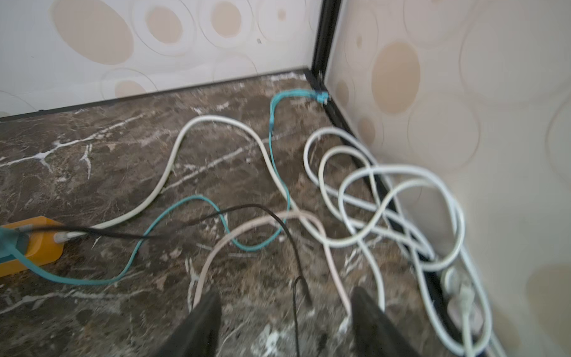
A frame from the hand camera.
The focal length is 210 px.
Operator: Note to self: check how much farther the spot at pixel (388, 223) is from the camera than the spot at pixel (457, 125). Tell me briefly.
Robot: Something like 5.1 centimetres.
Operator: Note to self: check how much farther the spot at pixel (280, 50) is from the camera than the spot at pixel (238, 148). Tell me briefly.
Robot: Something like 10.9 centimetres.
Operator: Note to self: check how much farther the spot at pixel (475, 197) is from the camera than the spot at pixel (526, 60). Tell me briefly.
Robot: Something like 7.2 centimetres.
Operator: What's the distance to the spot at pixel (529, 237) from the camera position? Answer in a sentence.
Robot: The spot at pixel (529, 237) sits about 22.5 centimetres away.
